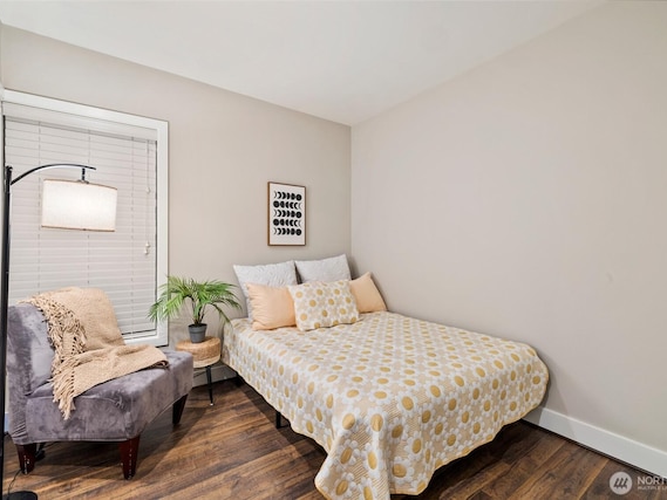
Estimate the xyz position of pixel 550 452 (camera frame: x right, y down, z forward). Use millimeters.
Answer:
(1273, 1190, 1877)

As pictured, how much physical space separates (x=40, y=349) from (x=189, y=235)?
1.27m

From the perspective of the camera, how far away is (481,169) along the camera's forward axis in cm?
248

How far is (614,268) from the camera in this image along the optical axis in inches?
71.6

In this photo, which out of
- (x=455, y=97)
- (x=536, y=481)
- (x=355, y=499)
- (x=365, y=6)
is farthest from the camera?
(x=455, y=97)

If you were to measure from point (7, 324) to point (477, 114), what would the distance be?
3172 millimetres

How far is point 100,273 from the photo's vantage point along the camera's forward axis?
247 cm

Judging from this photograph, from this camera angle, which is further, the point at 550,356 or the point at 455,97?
the point at 455,97

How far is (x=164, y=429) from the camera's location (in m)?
2.16

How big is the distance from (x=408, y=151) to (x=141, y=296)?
2632mm

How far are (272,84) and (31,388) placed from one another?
263 cm

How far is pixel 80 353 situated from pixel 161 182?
1.36 metres

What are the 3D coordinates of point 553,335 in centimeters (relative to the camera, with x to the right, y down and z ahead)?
(143, 56, 208)

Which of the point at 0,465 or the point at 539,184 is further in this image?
the point at 539,184

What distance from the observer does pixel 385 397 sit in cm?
141

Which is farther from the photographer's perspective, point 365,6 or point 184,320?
point 184,320

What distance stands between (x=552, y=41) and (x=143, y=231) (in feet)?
10.5

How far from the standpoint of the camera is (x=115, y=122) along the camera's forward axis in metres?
2.50

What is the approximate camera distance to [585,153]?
1.93m

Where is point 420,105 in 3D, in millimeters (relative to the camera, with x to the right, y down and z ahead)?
(793, -1314, 2950)

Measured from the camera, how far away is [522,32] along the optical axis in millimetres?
2113

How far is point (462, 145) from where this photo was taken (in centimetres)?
260

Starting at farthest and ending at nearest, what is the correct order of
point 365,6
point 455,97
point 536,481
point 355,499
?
point 455,97 → point 365,6 → point 536,481 → point 355,499
